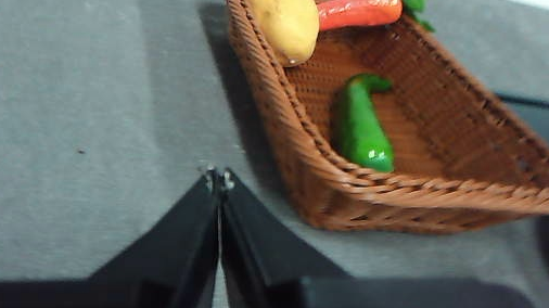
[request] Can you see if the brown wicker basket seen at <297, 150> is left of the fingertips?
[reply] No.
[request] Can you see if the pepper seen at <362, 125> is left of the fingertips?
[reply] No.
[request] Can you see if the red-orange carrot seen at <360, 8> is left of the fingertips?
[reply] No.
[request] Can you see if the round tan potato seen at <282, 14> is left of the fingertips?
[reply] No.
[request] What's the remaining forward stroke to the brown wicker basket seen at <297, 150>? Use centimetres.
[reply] 11 centimetres.
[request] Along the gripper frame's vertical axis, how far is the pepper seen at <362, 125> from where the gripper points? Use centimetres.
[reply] 7 centimetres down.
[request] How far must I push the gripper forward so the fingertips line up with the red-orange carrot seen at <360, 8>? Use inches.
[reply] 13 inches.
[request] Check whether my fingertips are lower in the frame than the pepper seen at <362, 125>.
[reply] Yes.
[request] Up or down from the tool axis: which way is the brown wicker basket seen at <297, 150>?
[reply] Down.
